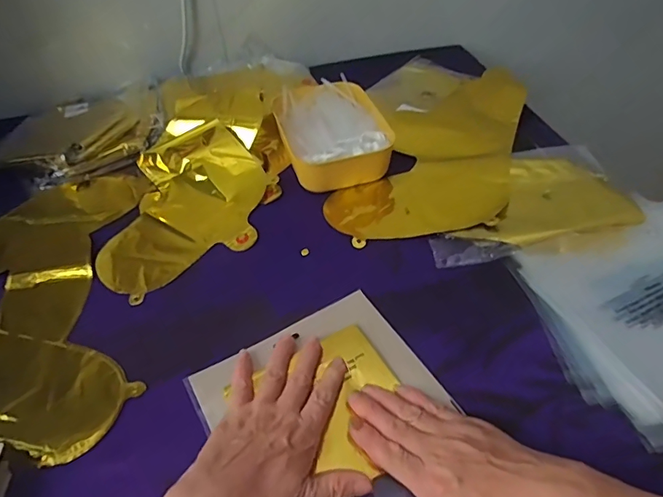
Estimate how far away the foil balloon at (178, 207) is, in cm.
56.4
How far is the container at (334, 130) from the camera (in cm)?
63.5
